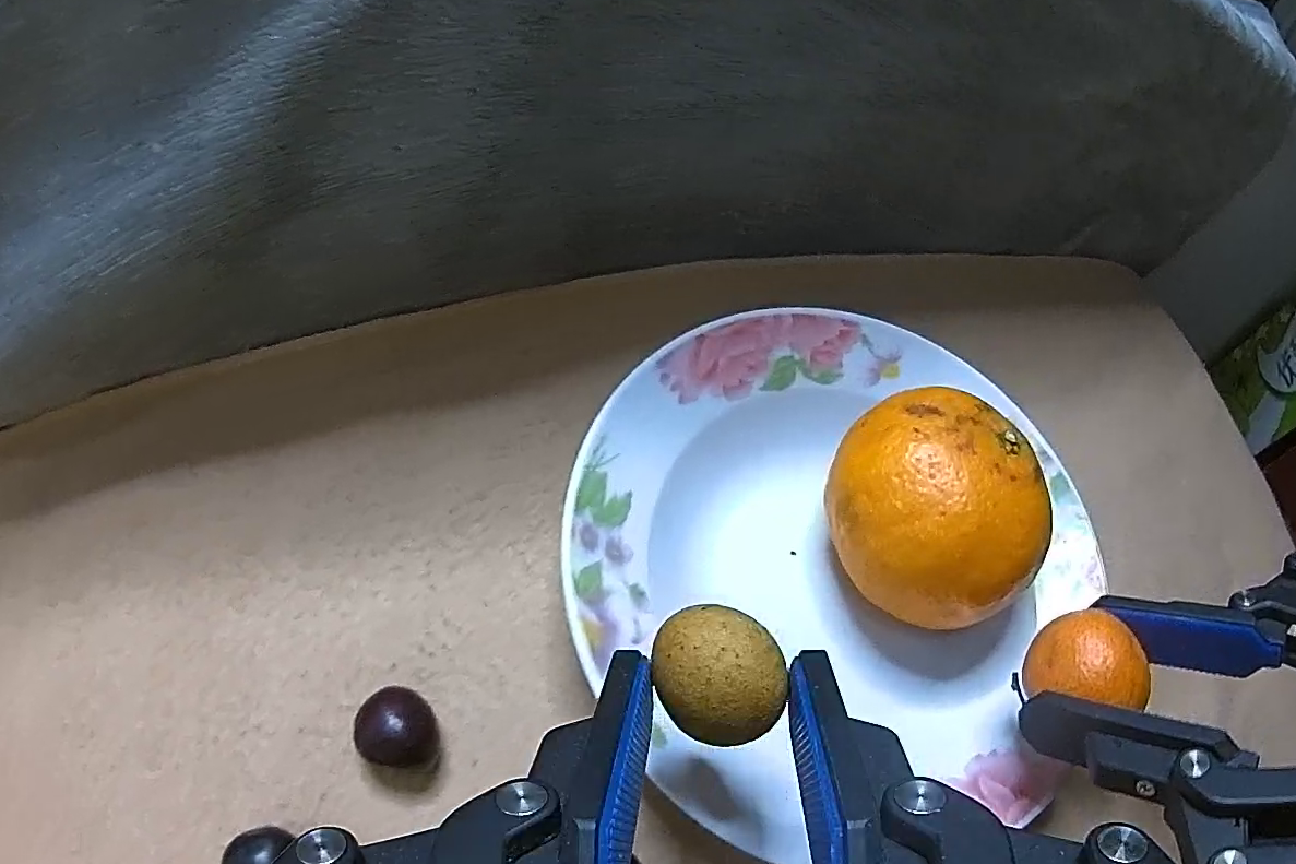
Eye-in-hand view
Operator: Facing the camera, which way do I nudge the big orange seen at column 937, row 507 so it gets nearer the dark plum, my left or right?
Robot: Right.
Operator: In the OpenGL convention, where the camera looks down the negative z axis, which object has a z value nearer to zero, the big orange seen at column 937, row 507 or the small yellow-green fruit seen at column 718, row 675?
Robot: The small yellow-green fruit.
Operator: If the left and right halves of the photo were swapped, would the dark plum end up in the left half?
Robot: No.
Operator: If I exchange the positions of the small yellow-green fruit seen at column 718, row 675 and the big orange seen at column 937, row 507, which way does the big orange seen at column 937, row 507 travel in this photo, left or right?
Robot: Left.
